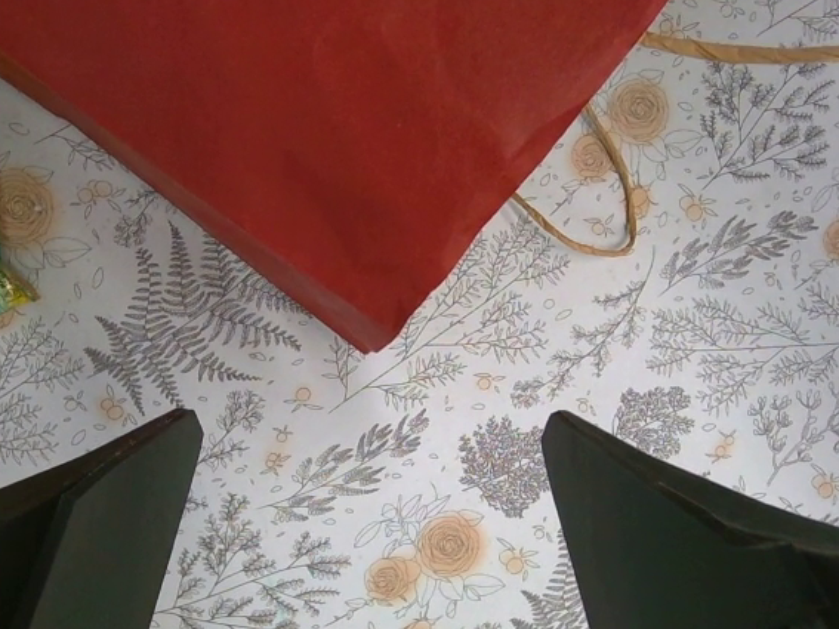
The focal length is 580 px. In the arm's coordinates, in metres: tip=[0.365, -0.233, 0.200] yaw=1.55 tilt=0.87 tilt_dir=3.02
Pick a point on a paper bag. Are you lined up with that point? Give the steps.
Paper bag: pixel (321, 117)
Spot straight below the gripper: (336, 374)
Offset right in the image ≈ -0.012 m
Offset up in the image ≈ 0.091 m
Image right, in the arm's axes = (cos(yaw), sin(yaw)) = (cos(1.55), sin(1.55)) = (0.021, 1.000)
Image up, in the arm's axes = (-sin(yaw), cos(yaw)) = (-1.000, 0.021)
Move = offset right × image right + offset up × image up = -0.012 × (0.021, 1.000) + 0.091 × (-1.000, 0.021) = (-0.091, -0.010) m
New position = tip + move = (0.365, -0.233) + (-0.091, -0.010) = (0.274, -0.243) m
Length of the move = √((-0.091)² + (-0.010)²) = 0.092 m
Lined up (within 0.02 m)? 0.092 ≥ 0.02, so no
